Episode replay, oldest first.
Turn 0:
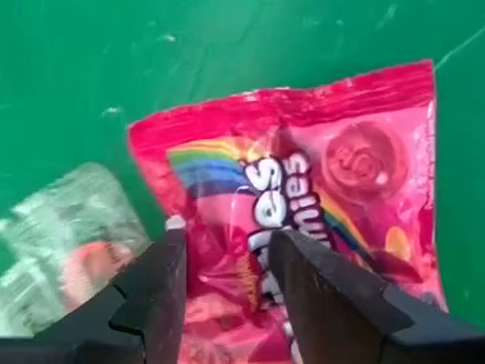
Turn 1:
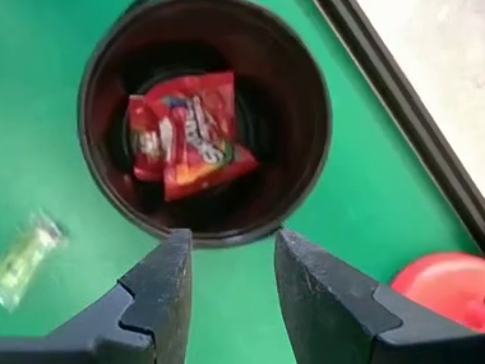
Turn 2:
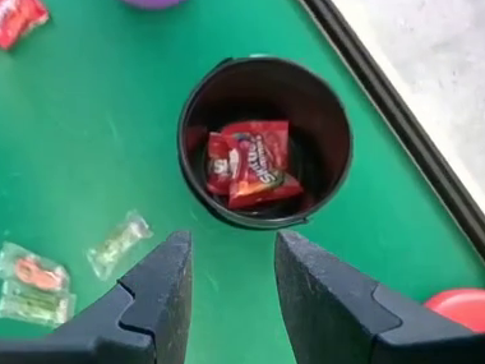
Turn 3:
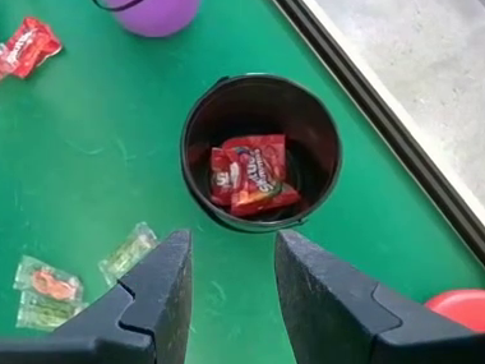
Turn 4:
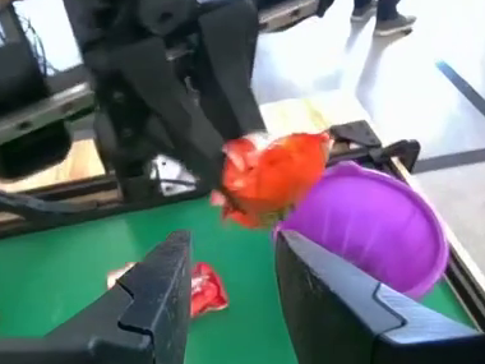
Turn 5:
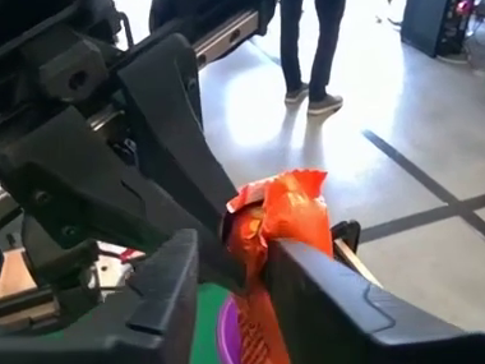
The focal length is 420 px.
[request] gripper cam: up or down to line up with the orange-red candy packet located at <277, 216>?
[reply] up
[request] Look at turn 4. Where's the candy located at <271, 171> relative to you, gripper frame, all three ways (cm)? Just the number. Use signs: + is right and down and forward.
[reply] 1.2, -1.0, 3.6
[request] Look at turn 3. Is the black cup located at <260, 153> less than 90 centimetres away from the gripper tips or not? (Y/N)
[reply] Y
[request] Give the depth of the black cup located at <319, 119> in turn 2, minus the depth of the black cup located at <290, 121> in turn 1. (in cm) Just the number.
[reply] 10.1
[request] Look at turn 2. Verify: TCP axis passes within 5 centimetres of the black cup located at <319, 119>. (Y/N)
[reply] N
